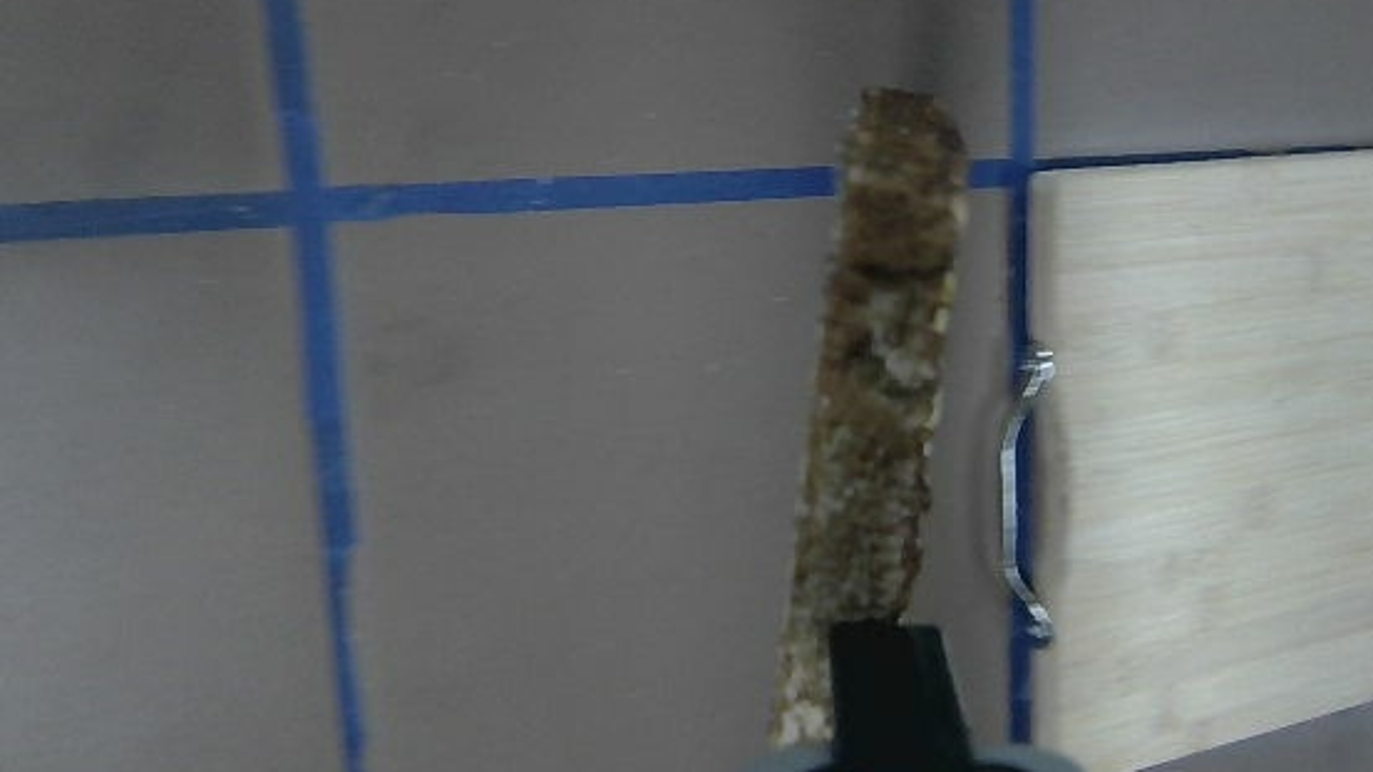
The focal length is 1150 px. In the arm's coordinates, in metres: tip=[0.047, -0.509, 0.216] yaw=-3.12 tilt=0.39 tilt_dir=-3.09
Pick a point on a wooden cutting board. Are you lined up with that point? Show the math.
Wooden cutting board: pixel (1250, 318)
Where the gripper would land: (578, 407)
Offset right in the image ≈ 0.255 m
Offset up in the image ≈ 0.010 m
Image right, in the arm's axes = (cos(yaw), sin(yaw)) = (cos(-3.12), sin(-3.12)) = (-1.000, -0.022)
Image up, in the arm's axes = (-sin(yaw), cos(yaw)) = (0.022, -1.000)
Move = offset right · image right + offset up · image up = 0.255 · (-1.000, -0.022) + 0.010 · (0.022, -1.000) = (-0.255, -0.016) m
New position = tip + move = (0.047, -0.509) + (-0.255, -0.016) = (-0.208, -0.525) m
Distance to move = √((-0.255)² + (-0.016)²) = 0.256 m
Lined up (within 0.02 m)? 0.256 ≥ 0.02, so no
